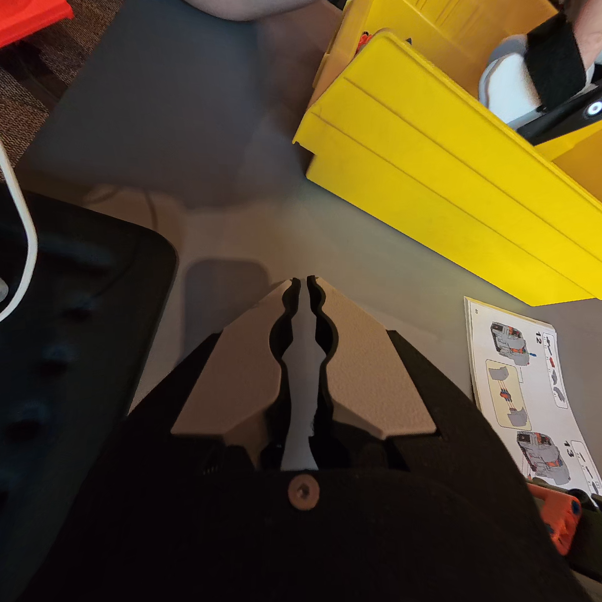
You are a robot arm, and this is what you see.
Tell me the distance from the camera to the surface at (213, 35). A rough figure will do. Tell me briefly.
Roughly 8 in.

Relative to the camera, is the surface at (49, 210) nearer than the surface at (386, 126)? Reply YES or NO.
YES

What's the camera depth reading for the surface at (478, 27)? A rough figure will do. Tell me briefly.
Looks like 10 in.

